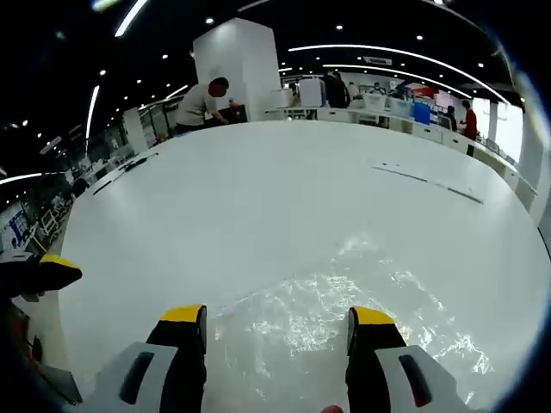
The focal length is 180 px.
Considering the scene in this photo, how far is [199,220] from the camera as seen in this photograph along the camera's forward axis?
24.2 centimetres

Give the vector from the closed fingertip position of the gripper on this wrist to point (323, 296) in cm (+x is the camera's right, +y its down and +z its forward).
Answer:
(2.7, 1.0, 0.9)

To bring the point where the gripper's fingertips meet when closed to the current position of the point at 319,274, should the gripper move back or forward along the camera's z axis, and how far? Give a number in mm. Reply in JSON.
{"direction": "forward", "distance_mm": 26}

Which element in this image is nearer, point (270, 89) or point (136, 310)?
point (136, 310)

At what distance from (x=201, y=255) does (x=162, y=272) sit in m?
0.053

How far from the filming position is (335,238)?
7.38 inches

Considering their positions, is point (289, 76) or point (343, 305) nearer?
point (343, 305)

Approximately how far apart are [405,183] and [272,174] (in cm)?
25.7

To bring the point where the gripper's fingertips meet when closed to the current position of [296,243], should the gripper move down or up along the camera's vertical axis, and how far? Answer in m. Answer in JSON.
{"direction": "up", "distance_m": 0.028}

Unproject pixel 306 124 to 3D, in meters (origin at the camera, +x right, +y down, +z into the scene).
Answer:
(0.151, -0.465, 0.807)

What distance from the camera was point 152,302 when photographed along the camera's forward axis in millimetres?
138

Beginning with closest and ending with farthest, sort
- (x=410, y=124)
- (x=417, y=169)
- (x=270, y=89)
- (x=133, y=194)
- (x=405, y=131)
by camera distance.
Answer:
(x=417, y=169), (x=133, y=194), (x=410, y=124), (x=405, y=131), (x=270, y=89)

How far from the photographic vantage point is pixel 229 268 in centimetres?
17.1

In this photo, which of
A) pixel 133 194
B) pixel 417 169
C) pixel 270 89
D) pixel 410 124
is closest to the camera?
pixel 417 169

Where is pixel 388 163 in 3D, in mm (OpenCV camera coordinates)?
(258, -126, 346)

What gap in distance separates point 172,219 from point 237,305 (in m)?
0.188

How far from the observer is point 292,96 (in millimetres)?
2002

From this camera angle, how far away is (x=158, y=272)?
0.559ft

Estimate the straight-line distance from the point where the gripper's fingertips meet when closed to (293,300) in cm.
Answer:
1.6

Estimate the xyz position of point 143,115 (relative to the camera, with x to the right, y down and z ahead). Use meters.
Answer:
(-3.595, -2.760, 3.313)

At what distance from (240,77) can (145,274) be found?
2430 mm

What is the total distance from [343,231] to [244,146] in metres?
0.462

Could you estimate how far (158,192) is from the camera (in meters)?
0.356

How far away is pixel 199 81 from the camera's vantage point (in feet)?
6.203

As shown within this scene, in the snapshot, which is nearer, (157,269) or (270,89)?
(157,269)

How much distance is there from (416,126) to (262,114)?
1963 millimetres

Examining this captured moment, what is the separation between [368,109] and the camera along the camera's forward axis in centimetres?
160.7
